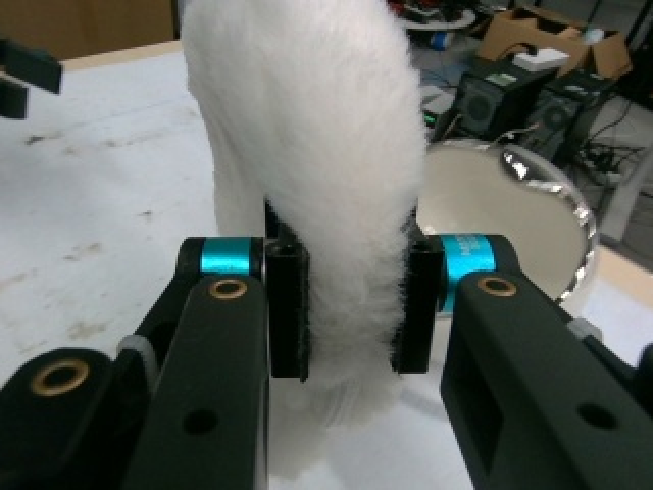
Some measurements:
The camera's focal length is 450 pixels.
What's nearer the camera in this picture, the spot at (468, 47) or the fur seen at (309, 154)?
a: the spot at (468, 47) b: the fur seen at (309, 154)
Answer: b
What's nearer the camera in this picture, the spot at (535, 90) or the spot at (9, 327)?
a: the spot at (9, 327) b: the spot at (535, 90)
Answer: a
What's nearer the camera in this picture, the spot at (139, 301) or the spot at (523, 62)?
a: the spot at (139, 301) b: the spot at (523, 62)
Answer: a
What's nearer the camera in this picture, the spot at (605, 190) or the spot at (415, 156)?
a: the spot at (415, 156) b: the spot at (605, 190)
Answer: a
